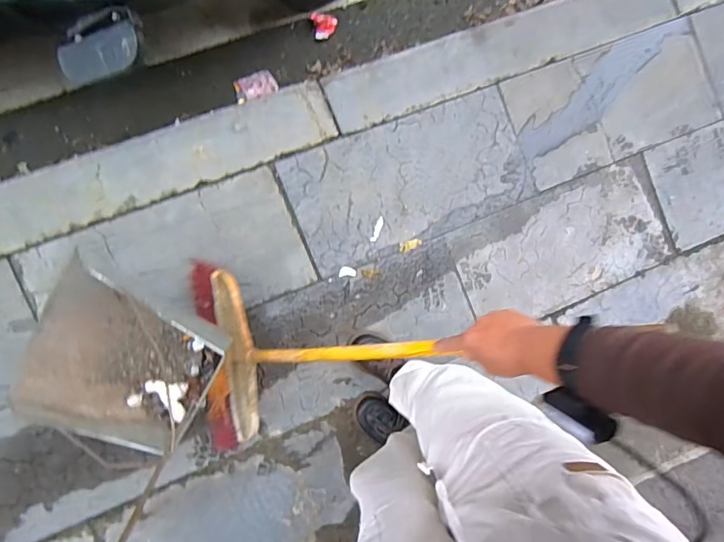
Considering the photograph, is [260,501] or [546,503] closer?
[546,503]

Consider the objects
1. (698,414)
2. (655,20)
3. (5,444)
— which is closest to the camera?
(698,414)

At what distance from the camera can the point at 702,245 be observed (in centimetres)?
121.8

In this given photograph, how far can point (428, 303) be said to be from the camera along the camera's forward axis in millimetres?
1163

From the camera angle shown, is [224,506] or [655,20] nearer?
[224,506]

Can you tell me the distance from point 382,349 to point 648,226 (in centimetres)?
96.6

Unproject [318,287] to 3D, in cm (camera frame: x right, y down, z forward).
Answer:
(-10.1, 4.1, 114.8)

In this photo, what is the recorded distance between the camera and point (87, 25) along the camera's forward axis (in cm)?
90.0

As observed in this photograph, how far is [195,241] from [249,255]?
12.4 cm

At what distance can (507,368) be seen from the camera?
1.520ft

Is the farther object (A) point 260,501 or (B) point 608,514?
(A) point 260,501

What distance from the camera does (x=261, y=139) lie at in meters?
1.146

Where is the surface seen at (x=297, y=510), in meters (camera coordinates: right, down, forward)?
(-0.152, 0.584, 1.127)

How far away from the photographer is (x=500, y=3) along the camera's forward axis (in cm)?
127.9

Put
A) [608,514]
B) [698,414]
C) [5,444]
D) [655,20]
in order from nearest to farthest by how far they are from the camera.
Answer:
[698,414] → [608,514] → [5,444] → [655,20]

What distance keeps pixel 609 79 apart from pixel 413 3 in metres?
0.559

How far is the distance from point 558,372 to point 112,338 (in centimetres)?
73.1

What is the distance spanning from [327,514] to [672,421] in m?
1.009

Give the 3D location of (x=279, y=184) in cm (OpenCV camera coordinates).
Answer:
(-19.2, -20.5, 115.0)

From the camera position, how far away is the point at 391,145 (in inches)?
46.12

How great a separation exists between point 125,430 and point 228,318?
26.7cm

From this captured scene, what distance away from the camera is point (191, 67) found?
3.961ft

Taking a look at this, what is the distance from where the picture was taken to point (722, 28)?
49.64 inches
